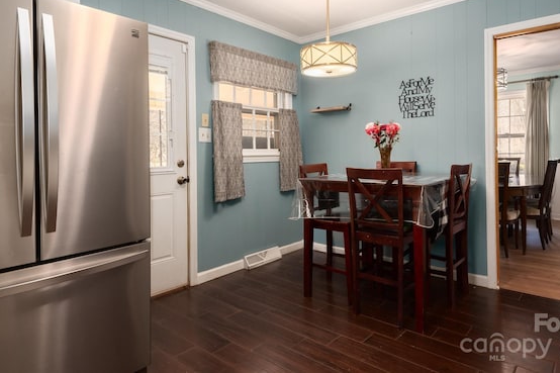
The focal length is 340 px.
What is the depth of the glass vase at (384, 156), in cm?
299.2
